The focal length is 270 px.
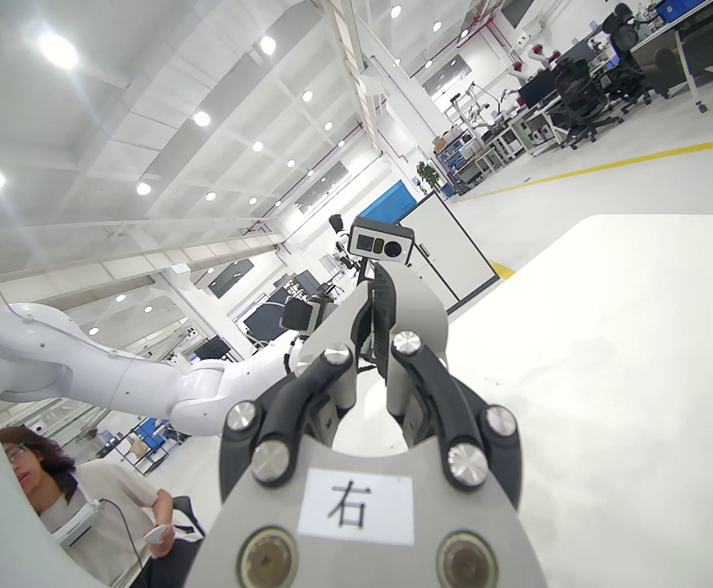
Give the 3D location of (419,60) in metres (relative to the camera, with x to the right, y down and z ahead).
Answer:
(1.388, -5.121, 5.963)

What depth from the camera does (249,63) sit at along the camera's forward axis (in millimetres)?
3297

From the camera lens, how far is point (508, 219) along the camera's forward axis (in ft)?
10.86

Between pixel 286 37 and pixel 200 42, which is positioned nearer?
pixel 200 42

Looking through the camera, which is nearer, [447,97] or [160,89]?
[160,89]

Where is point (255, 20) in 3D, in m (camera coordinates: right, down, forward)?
(-1.213, -3.012, 2.846)

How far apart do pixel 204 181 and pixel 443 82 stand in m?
5.66

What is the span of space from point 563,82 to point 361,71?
323.7cm

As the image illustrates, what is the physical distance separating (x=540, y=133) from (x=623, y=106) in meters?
1.30

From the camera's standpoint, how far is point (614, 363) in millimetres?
251

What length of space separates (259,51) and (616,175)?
4.23m

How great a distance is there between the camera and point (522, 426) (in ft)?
0.91

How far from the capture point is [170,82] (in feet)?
9.13

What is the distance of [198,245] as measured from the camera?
18.261ft

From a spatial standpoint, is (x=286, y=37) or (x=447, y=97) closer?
(x=286, y=37)

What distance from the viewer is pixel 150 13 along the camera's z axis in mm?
2108

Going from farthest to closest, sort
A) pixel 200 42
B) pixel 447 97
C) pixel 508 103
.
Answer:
pixel 447 97
pixel 508 103
pixel 200 42

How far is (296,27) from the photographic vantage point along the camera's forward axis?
10.823 ft

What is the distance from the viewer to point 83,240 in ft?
11.61

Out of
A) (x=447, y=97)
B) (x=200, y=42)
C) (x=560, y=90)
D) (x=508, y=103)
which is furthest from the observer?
(x=447, y=97)

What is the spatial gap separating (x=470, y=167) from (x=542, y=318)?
21.767 ft

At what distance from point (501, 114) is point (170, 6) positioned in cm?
574.1

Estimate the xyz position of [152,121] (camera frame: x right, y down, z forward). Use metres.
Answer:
(-2.530, -1.936, 3.008)
